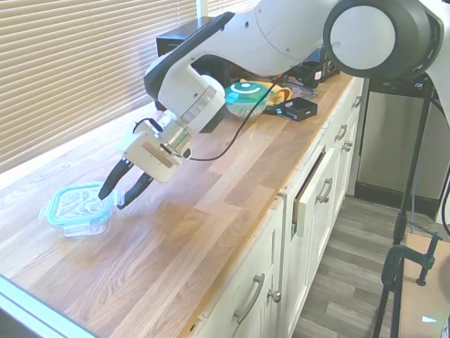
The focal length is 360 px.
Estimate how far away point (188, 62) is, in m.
0.643
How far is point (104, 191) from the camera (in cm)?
75.3
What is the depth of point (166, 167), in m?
0.842
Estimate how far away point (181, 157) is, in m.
0.850
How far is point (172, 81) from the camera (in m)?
0.680
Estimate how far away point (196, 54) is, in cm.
62.1
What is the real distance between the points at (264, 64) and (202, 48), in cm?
11.5
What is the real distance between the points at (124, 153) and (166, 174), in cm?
16.3
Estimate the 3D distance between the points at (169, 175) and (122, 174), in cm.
14.1
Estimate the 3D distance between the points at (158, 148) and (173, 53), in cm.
23.2
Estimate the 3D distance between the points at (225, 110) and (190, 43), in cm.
17.1
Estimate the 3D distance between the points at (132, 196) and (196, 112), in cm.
26.8
